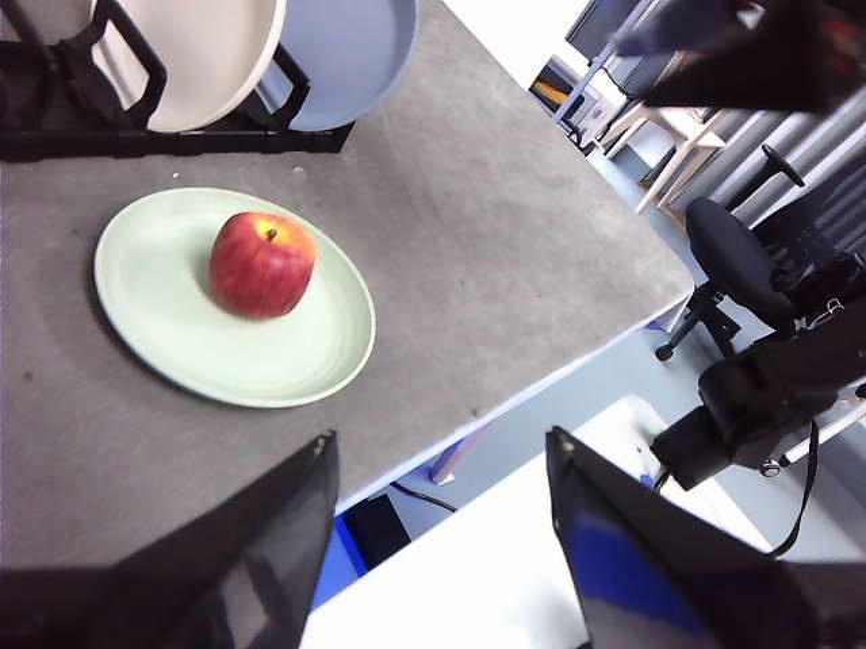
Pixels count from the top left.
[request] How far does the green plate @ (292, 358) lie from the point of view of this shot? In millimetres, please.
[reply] 451 mm
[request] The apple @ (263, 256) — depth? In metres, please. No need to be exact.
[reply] 0.41 m
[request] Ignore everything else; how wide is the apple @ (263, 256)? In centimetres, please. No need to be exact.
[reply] 7 cm
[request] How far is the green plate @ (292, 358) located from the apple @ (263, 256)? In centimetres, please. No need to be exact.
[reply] 8 cm
